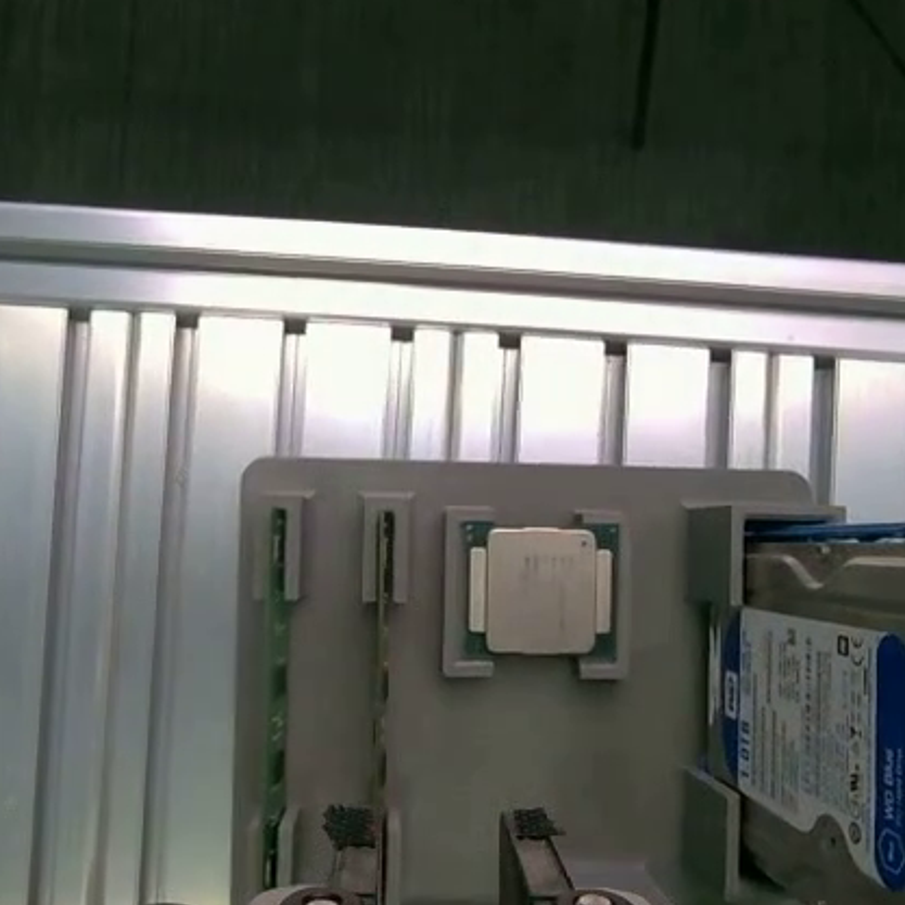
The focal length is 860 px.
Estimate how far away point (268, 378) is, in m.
0.314
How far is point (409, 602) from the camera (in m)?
0.303
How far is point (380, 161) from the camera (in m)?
1.173
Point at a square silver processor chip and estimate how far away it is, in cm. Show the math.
Pixel: (543, 569)
Edges: (542, 530), (542, 654)
Size in the image = 654 - 530 = 124 px
Real size ~ 4.2 cm
Distance from the camera = focal length * real size / size in the image = 860 * 4.2 / 124 = 29.1 cm
